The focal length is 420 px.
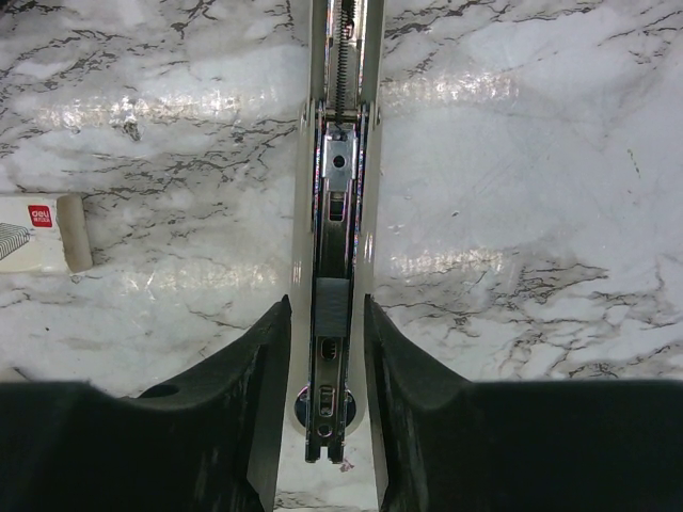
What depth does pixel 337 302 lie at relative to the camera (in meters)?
0.155

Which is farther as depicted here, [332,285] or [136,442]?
[332,285]

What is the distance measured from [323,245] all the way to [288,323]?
0.099 feet

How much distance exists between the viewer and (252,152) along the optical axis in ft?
0.546

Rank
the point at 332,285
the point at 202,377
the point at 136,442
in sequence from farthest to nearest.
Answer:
the point at 332,285 > the point at 202,377 > the point at 136,442

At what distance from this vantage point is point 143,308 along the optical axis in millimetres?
185

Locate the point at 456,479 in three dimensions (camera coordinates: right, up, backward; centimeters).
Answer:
(1.2, -2.4, -4.6)

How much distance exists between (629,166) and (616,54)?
0.044m

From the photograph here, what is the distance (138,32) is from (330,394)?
155 mm

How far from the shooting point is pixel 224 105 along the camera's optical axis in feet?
0.529

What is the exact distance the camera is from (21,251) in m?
0.161

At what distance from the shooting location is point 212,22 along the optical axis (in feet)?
0.502

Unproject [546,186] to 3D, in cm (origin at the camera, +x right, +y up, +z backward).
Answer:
(8.4, 3.0, -17.2)

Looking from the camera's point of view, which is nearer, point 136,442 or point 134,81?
point 136,442

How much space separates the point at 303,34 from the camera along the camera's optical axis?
155mm

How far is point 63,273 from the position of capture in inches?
6.49

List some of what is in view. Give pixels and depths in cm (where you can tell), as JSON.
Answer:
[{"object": "white stapler", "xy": [302, 192]}, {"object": "box", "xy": [43, 233], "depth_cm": 15.9}]

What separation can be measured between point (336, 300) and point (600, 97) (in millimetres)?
130
